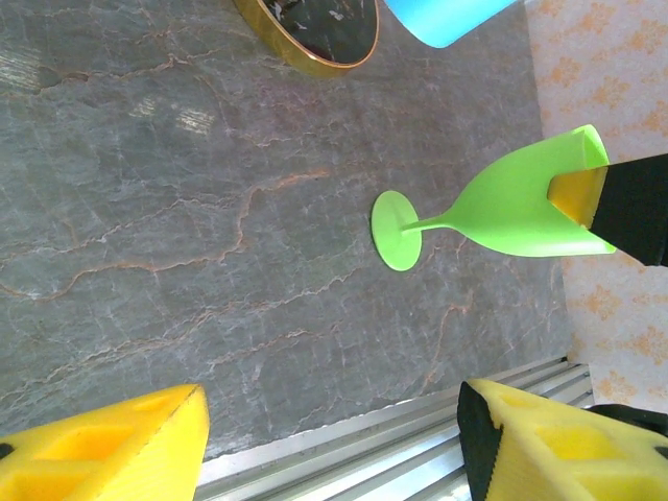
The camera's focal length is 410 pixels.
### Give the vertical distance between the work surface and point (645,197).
19.6 centimeters.

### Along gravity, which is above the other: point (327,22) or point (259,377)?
Point (327,22).

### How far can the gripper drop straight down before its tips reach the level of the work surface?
15.9 centimeters.

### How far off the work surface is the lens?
23.1 centimeters.

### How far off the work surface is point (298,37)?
1.9 centimeters.

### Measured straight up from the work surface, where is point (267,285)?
0.0 centimeters.

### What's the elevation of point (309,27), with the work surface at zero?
2.0 centimeters.

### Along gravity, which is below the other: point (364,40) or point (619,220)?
Point (364,40).

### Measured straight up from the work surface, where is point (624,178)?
18.9 centimeters.

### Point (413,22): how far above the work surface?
14.7 centimeters.

